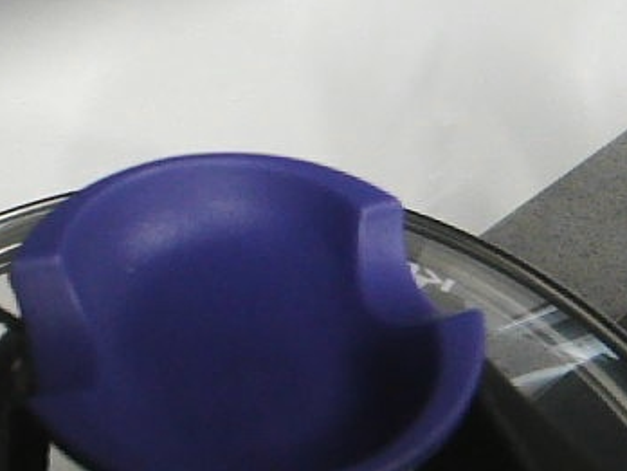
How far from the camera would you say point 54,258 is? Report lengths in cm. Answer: It's about 10.5 centimeters away.
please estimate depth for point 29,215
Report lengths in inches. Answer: The depth is 7.0 inches.
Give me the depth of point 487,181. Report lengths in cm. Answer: It's 57.6 centimeters away.
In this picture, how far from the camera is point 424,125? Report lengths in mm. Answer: 495 millimeters or so.
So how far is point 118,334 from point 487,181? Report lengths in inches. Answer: About 19.2 inches, straight-line.
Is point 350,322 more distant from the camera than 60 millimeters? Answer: yes
